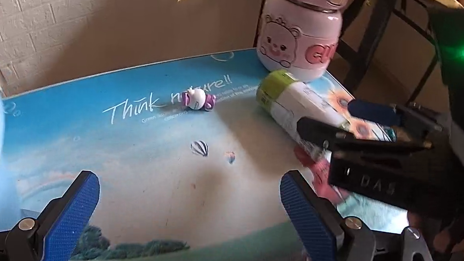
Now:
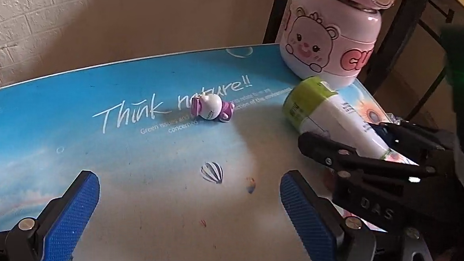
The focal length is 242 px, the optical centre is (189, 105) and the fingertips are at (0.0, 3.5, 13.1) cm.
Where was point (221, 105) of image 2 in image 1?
[205, 97]
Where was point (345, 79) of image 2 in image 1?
[313, 71]
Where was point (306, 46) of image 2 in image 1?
[275, 46]
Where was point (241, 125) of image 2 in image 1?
[222, 112]
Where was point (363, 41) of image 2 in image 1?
[324, 37]
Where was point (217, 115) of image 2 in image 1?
[202, 105]
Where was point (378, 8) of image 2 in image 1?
[335, 8]
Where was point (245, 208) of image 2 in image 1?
[227, 174]
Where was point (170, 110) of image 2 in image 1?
[165, 104]
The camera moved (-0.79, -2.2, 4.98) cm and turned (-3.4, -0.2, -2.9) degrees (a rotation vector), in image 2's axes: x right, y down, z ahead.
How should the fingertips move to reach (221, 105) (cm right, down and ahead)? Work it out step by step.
In image 1: (205, 97)
Lens distortion: small
Corrected for the turn = (205, 97) rotated by (3.4, 0.2, 2.9) degrees = (207, 83)
Disparity in y = 83 - 105 = -22 px
Pixels from centre = 83 - 105 = -22 px
Depth = (focal length · move down - pixels from centre · move ahead) / disparity = (242 · (-2.2) - (-22) · 4.98) / (-22) = (-532.4 - (-109.56)) / (-22) = -422.84 / (-22) = 19.2 cm
Right of the camera = (x - centre x) · depth / focal length = (221 - 189) · 19.2 / 242 = 2.5 cm
Down from the camera = (y - centre y) · depth / focal length = (105 - 105) · 19.2 / 242 = 0.0 cm
Offset = (right, down, depth) - fingertips = (2.5, 0.0, 19.2) - (0.0, 3.5, 13.1) = (2.5, -3.5, 6.1) cm
Would the fingertips close on that exact spot? no
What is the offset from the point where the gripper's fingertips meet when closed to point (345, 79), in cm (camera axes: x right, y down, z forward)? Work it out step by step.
In image 1: (313, 71)
Lens distortion: too large to triangulate
Estimated depth ≈ 21.6 cm
Right of the camera ≈ 16.5 cm
Down from the camera ≈ -2.8 cm
Offset = (right, down, depth) - fingertips = (16.5, -2.8, 21.6) - (0.0, 3.5, 13.1) = (16.5, -6.3, 8.5) cm
Would the fingertips close on that exact spot? no
